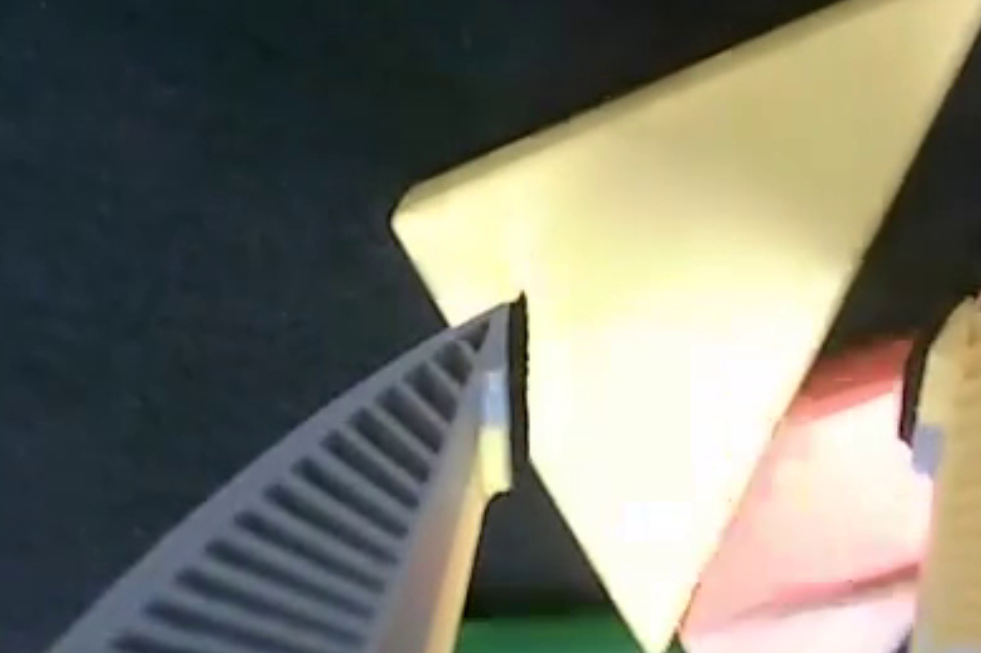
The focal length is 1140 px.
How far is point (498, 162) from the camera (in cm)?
12.3
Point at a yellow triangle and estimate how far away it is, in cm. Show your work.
Pixel: (687, 228)
Edges: (507, 148), (834, 313)
Apparent size = sqrt((834 - 507)**2 + (313 - 148)**2) = 366 px
True size ~ 4.0 cm
Distance from the camera = focal length * true size / apparent size = 1140 * 4.0 / 366 = 12.5 cm
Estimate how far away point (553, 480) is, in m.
0.135
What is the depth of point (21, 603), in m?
0.157
